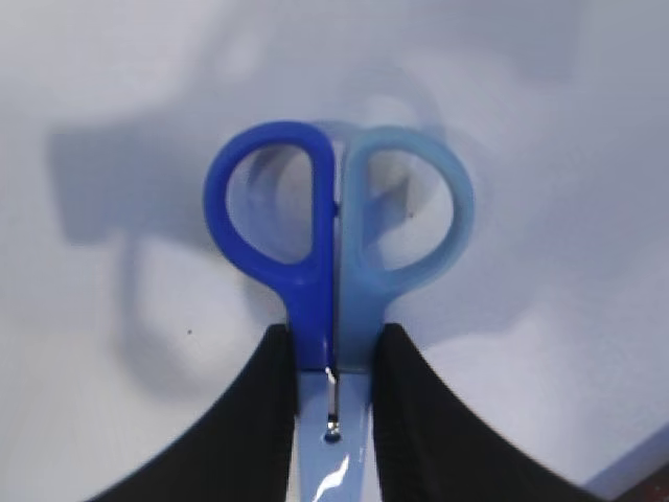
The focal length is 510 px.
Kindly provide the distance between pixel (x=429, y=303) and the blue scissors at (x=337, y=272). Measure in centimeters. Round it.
3 centimeters
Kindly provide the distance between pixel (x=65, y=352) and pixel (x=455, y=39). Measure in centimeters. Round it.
13 centimeters
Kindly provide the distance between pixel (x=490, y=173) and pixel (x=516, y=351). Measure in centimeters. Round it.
5 centimeters
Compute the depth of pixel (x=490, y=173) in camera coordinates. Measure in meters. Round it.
0.11 meters
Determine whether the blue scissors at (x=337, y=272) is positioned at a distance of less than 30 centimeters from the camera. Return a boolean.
True
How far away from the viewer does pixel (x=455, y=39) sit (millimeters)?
103 millimeters
